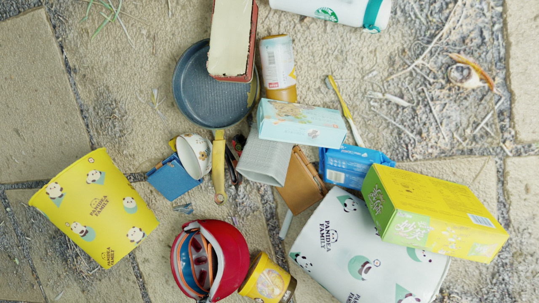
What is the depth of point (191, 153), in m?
0.88
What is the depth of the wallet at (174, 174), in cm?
100.5
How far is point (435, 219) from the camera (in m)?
0.67
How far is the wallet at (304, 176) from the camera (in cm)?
87.7
